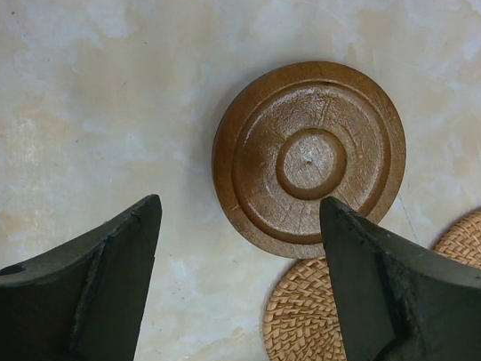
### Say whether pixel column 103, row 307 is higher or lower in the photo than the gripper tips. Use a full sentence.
In the photo, pixel column 103, row 307 appears lower than the gripper tips.

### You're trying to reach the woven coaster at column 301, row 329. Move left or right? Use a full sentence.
From the hand's current position, the woven coaster at column 301, row 329 is to the right.

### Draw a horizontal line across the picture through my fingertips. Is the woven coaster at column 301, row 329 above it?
No.

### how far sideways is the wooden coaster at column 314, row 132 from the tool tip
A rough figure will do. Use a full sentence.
To be in line with the wooden coaster at column 314, row 132, the fingertips should slide 4 cm right.

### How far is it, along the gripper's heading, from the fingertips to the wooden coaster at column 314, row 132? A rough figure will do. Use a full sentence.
Ignoring sideways offset, the wooden coaster at column 314, row 132 is ahead of the fingertips along the approach axis by 5 cm.

